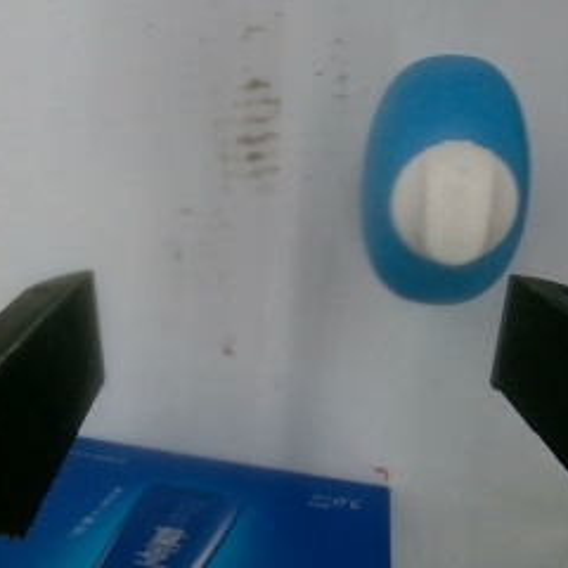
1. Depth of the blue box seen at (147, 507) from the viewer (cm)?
31.7 cm
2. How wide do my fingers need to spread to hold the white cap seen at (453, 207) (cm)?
3.3 cm
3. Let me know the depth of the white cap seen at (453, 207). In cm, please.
13.3 cm
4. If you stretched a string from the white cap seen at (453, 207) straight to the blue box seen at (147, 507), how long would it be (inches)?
10.6 in
